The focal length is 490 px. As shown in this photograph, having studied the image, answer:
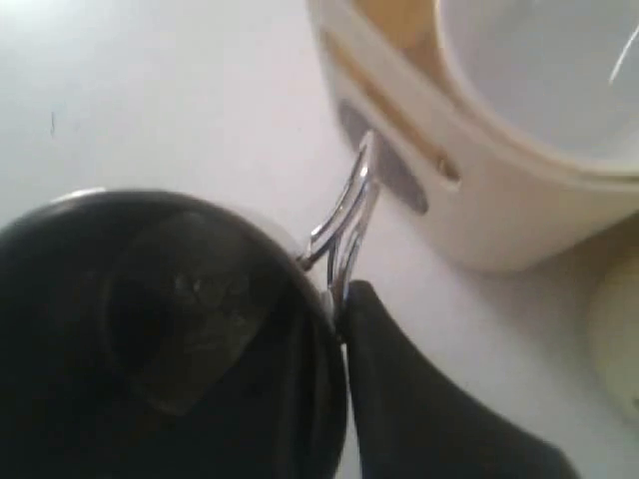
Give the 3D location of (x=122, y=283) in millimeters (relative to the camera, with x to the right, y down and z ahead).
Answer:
(-61, 20, 155)

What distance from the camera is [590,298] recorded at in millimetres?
274

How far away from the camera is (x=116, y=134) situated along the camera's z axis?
33.9 cm

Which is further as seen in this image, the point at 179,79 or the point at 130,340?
the point at 179,79

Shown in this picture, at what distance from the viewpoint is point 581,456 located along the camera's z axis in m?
0.248

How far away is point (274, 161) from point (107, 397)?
19.8 cm

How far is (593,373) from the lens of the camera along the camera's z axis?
259 millimetres

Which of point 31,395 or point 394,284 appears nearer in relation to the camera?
point 31,395

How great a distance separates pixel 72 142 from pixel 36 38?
0.101 metres

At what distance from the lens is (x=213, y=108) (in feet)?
1.116

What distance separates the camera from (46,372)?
0.468 ft

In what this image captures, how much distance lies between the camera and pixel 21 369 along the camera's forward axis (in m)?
0.139

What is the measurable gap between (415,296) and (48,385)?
7.63 inches

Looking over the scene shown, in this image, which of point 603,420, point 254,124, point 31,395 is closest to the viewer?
point 31,395

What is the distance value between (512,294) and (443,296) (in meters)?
0.038

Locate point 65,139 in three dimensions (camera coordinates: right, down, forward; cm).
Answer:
(-17.4, -5.5, 34.0)

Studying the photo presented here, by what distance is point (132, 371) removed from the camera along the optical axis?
0.509 feet

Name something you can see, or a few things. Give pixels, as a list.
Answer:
- handle [344, 225]
- small white bowl [544, 70]
- mug [171, 330]
